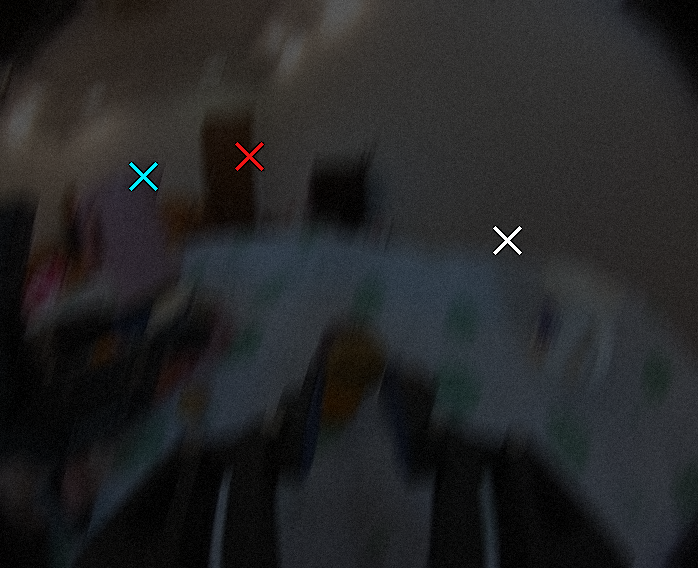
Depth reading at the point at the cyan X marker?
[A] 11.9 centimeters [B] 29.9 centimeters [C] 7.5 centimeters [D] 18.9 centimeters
B
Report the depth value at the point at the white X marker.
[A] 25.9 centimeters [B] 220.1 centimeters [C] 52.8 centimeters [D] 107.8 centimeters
D
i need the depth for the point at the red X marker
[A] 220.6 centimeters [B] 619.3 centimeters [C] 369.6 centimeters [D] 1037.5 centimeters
C
